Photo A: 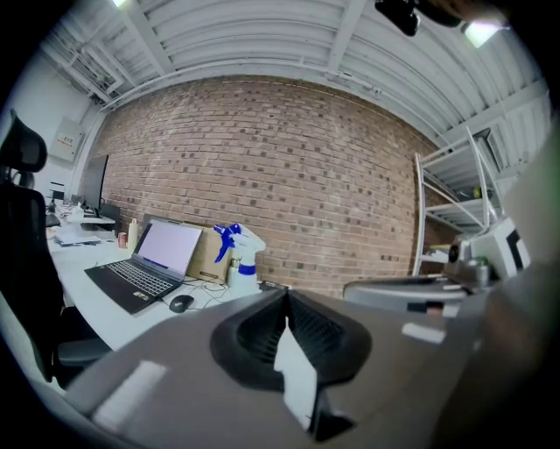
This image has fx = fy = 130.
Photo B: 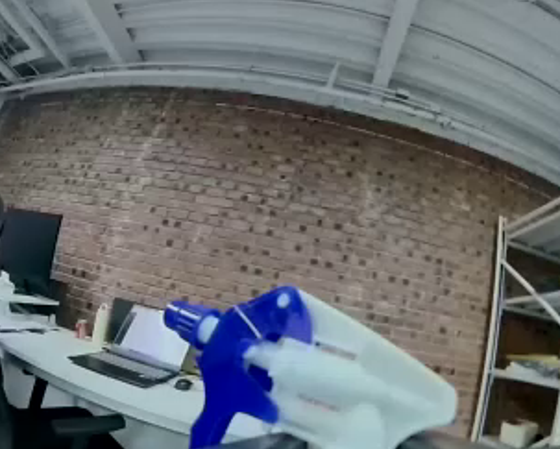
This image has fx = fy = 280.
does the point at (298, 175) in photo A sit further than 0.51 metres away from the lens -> yes
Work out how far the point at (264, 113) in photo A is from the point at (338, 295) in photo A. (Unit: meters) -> 1.427
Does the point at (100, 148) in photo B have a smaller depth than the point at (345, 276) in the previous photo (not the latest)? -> no
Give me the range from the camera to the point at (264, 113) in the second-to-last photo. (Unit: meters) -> 0.821
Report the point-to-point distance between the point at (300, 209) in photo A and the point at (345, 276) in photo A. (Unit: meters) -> 0.554
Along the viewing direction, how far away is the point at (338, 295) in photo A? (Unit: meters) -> 0.807
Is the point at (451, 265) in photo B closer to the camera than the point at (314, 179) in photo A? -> no
